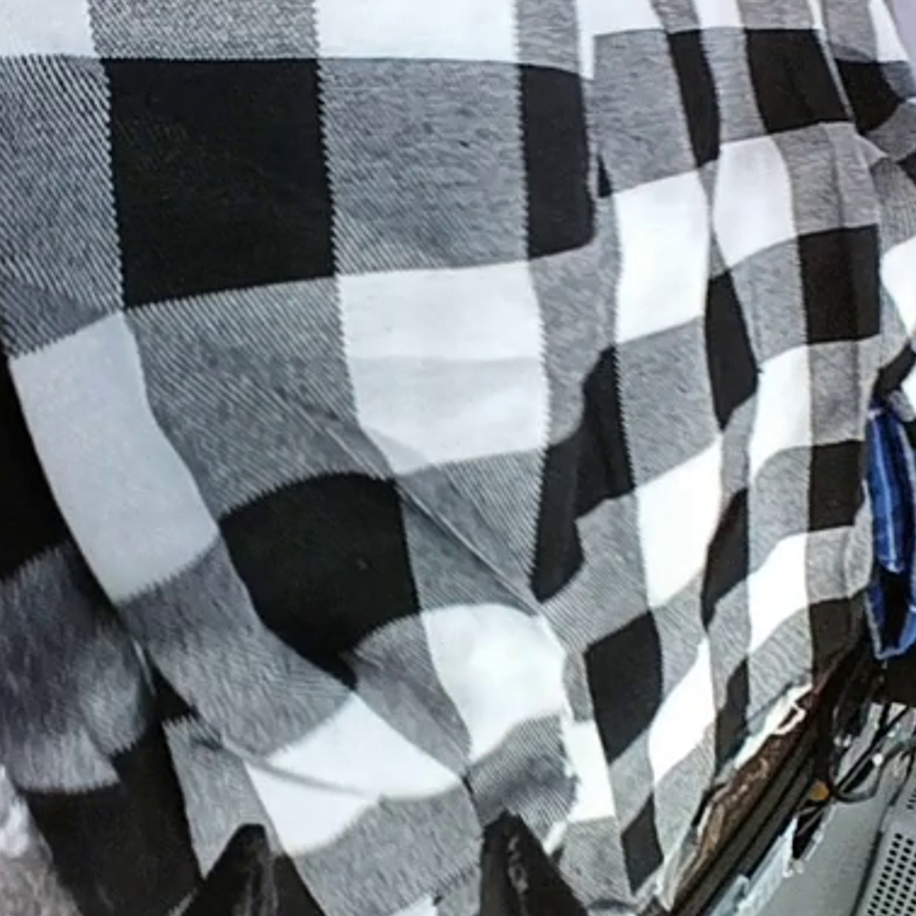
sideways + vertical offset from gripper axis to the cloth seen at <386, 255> Right 0.001 m, then up 0.055 m
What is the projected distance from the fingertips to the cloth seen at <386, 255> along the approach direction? About 0.074 m
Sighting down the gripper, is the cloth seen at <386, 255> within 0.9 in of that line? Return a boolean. False
